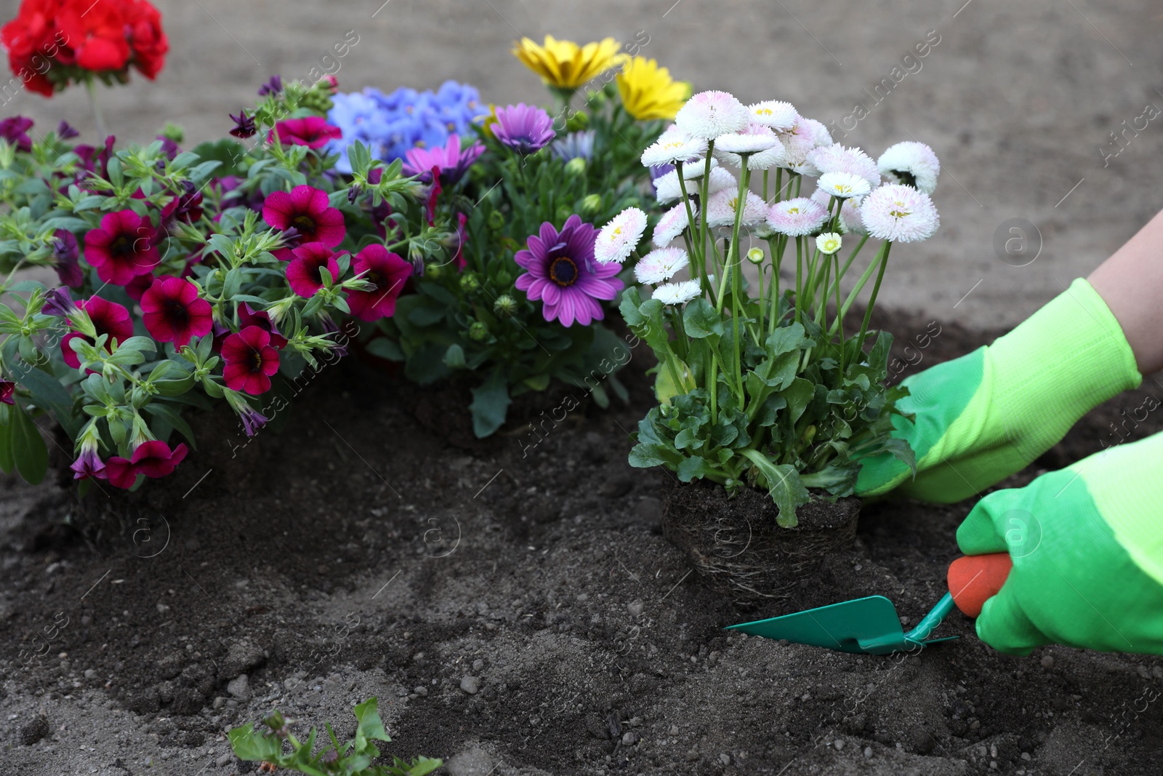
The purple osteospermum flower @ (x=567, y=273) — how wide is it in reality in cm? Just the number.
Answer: 7.1
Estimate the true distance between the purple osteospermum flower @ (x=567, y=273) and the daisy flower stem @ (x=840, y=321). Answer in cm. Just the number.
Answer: 18.3
